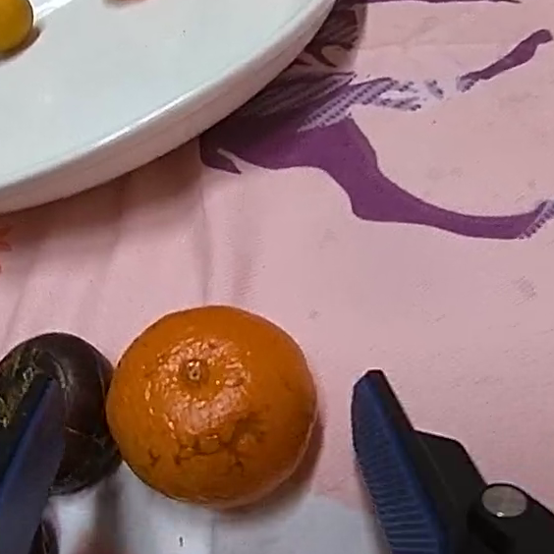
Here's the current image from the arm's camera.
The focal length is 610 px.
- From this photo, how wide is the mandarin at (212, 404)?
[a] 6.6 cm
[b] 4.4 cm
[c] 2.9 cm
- b
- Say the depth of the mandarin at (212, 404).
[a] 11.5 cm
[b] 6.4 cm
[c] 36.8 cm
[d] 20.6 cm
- a
